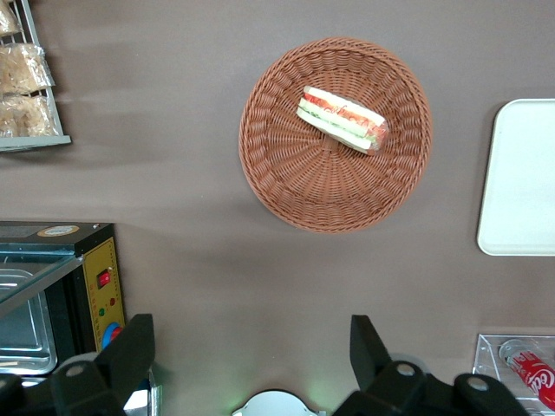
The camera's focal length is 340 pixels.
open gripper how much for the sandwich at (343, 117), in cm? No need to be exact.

5 centimetres.

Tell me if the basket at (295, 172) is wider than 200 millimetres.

Yes.

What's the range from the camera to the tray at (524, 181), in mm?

568 millimetres.

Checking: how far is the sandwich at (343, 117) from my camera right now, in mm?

464 millimetres.

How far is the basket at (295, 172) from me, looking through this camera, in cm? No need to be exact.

57 centimetres.

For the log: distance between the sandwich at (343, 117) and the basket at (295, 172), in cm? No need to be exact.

14 centimetres.

